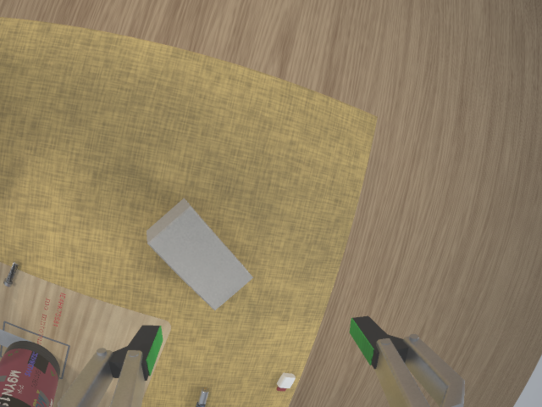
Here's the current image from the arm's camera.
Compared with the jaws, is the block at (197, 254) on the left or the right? left
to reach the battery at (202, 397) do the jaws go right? no
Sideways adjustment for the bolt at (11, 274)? left by 8.7 in
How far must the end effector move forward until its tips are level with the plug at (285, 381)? 7.1 in
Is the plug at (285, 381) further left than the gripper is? no
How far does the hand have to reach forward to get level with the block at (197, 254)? 4.4 in
